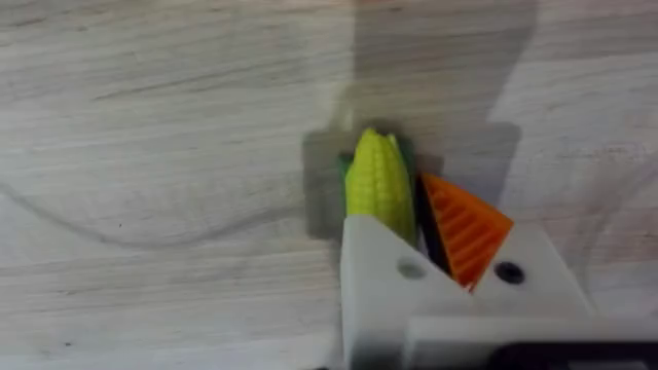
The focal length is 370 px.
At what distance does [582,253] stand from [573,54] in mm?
124

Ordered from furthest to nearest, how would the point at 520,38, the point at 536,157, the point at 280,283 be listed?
the point at 280,283 → the point at 536,157 → the point at 520,38

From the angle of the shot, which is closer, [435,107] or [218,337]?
[435,107]

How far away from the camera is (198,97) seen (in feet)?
0.563

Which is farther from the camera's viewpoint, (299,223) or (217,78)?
(299,223)

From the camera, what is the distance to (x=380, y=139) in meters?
0.192

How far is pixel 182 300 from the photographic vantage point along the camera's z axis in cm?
22.8

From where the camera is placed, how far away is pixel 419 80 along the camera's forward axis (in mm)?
174

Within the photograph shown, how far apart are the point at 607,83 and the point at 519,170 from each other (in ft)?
0.180

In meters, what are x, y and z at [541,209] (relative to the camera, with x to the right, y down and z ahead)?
(0.122, 0.012, 0.212)

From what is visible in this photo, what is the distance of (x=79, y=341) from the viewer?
0.239 meters

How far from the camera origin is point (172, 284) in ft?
0.727

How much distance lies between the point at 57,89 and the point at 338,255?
0.528ft

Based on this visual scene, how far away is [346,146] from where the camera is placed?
18.7 cm

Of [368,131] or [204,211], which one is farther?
[204,211]

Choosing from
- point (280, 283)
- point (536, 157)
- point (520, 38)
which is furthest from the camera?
point (280, 283)

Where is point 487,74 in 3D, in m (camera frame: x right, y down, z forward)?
(0.075, -0.053, 0.174)

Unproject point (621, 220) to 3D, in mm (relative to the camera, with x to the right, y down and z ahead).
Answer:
(172, 18, 218)

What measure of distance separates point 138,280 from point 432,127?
0.186 metres

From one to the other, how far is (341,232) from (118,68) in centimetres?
13.5

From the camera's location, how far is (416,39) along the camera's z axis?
0.165 meters

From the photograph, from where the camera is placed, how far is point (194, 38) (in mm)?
160

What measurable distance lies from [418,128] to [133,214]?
15.5cm
